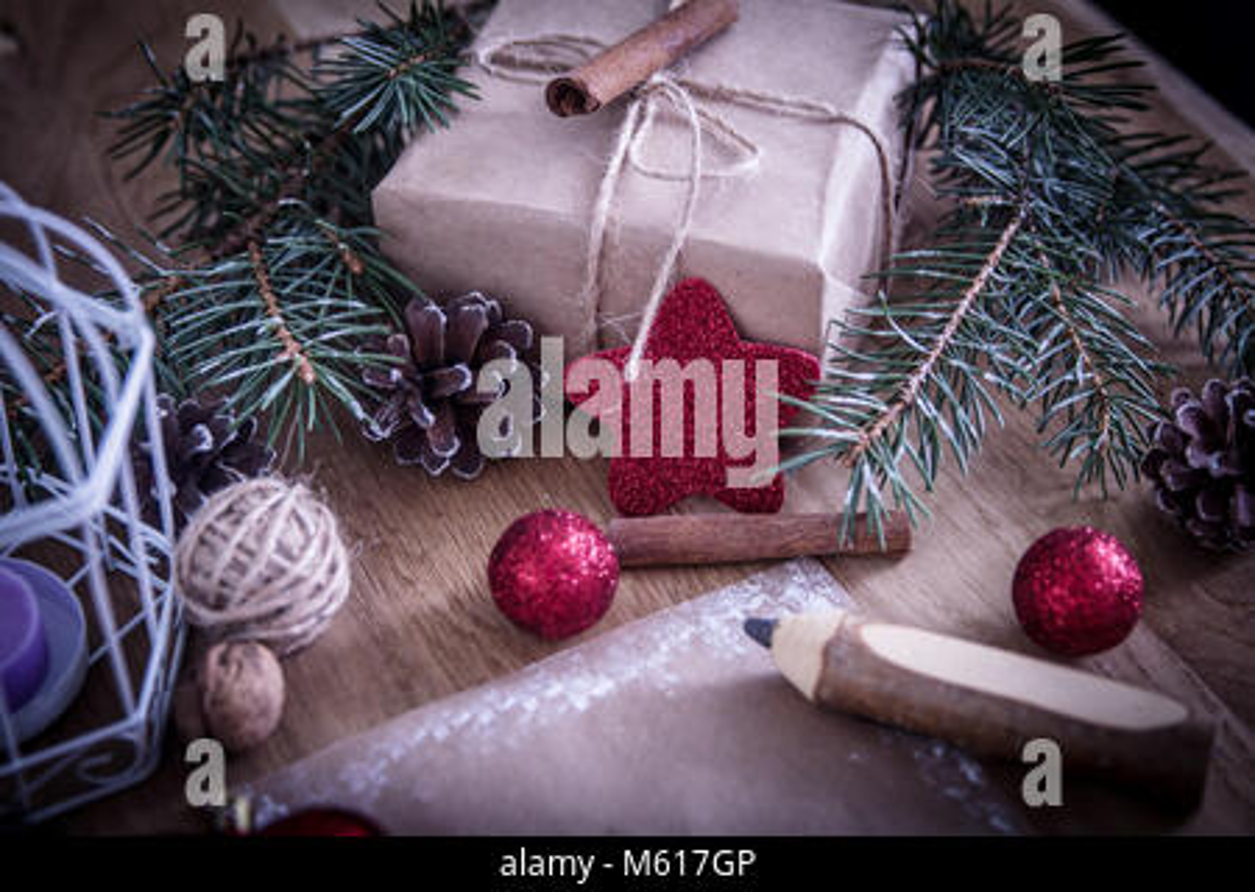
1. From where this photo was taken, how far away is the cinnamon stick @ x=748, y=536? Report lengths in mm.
493 millimeters
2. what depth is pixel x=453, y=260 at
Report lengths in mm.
512 millimeters
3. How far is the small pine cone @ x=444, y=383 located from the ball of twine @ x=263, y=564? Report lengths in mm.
88 millimeters
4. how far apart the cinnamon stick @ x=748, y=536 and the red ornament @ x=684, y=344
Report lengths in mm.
62 millimeters
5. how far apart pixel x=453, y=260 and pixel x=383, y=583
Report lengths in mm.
103 millimeters
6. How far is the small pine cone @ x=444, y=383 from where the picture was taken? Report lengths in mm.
499 millimeters
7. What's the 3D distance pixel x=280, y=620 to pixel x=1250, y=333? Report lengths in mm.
309 millimeters
